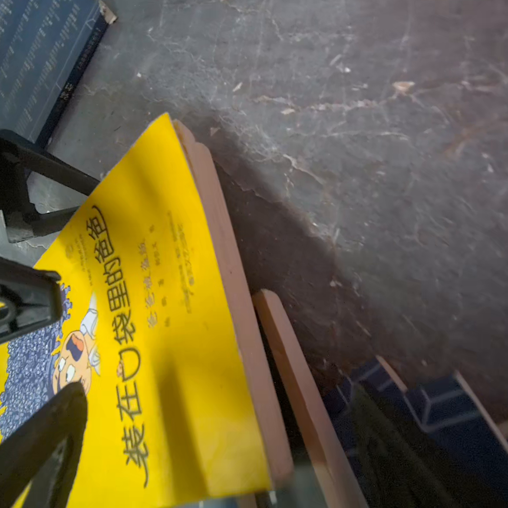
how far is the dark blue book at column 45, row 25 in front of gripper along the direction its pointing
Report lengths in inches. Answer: around 9 in
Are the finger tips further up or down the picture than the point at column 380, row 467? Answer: up
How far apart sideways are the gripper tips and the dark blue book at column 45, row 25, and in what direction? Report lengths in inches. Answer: 6 in left
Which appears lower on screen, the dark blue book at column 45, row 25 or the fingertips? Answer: the fingertips
